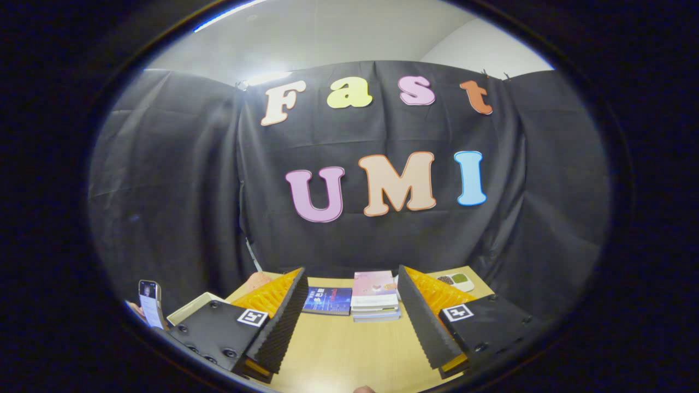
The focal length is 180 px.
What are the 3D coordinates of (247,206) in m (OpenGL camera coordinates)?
(-0.574, -0.016, -0.849)

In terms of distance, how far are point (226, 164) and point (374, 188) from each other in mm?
785

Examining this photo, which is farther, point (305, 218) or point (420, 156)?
point (305, 218)

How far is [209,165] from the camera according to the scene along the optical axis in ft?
2.20

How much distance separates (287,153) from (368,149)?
397 millimetres

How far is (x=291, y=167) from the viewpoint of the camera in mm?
828

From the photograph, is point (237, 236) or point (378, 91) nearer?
point (378, 91)

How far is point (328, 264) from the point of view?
2.980ft

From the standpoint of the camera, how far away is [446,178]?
2.524 ft

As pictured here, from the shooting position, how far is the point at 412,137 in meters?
0.76

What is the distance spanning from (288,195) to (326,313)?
644 mm

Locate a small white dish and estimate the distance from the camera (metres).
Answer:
(457, 280), 0.602 metres

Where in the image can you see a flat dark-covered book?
(328, 300)

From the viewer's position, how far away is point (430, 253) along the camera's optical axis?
82.1cm

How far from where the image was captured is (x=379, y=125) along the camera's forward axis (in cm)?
75.7

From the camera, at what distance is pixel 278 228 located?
0.89 metres

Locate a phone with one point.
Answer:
[149, 303]

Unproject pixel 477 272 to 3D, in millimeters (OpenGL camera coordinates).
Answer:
(715, -457, -776)

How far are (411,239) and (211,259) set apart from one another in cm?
102.7

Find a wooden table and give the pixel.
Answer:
(338, 354)
